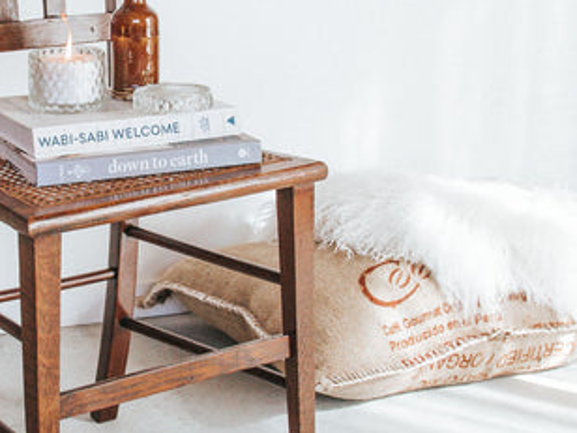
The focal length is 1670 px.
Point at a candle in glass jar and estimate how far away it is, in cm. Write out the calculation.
Pixel: (66, 79)
Endpoints: (30, 87), (103, 70)
Size in the image = √((103 - 30)² + (87 - 70)²) = 75 px
True size ≈ 8.4 cm
Depth = focal length × true size / size in the image = 1670 × 8.4 / 75 = 187.0 cm
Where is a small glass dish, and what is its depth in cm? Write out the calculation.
Pixel: (171, 98)
Endpoints: (133, 100), (212, 98)
Size in the image = √((212 - 133)² + (100 - 98)²) = 79 px
True size ≈ 8.7 cm
Depth = focal length × true size / size in the image = 1670 × 8.7 / 79 = 183.9 cm
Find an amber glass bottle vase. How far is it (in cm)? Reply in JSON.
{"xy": [133, 40], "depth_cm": 196.8}
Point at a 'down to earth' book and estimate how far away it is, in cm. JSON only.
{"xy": [132, 160], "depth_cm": 179.9}
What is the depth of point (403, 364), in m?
2.246
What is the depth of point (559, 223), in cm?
236.0
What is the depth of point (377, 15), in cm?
268.5
